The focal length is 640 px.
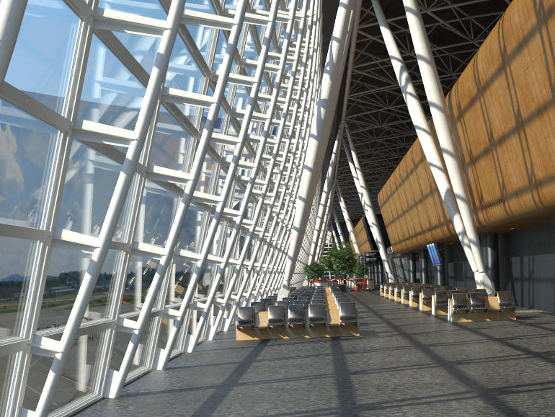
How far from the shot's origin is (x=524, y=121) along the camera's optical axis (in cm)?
1702

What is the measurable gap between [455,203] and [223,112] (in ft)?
46.6

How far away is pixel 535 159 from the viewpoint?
55.6 feet

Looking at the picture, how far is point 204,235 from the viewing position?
14477mm

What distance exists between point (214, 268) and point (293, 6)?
21.8 ft

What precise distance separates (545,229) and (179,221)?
16913 millimetres

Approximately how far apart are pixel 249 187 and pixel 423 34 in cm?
1165

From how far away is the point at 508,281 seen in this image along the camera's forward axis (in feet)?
87.1

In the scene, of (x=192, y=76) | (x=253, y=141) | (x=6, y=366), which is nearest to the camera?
(x=6, y=366)

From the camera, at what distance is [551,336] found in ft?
47.1

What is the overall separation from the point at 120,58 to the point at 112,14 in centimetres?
114

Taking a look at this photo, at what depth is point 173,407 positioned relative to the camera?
26.3 ft

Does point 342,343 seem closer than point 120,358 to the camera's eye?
No

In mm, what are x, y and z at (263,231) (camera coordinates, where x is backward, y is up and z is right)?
(-19778, -735, -439)

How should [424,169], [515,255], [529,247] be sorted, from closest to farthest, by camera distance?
[529,247], [515,255], [424,169]

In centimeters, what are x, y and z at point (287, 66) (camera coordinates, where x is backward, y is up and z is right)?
(-2426, 514, 34)

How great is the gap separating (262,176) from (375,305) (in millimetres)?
11331

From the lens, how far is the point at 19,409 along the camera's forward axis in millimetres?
6245

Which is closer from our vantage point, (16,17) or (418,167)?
(16,17)

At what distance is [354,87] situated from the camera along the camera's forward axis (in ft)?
178

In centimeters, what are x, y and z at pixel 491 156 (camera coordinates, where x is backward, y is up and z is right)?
(-2049, 159, 667)

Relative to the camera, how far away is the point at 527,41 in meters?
15.5
